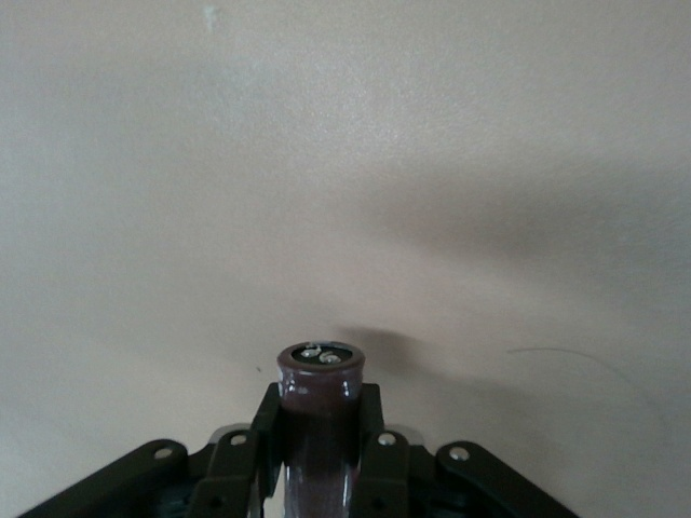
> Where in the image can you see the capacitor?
(321, 405)
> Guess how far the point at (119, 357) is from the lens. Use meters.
about 0.222 m
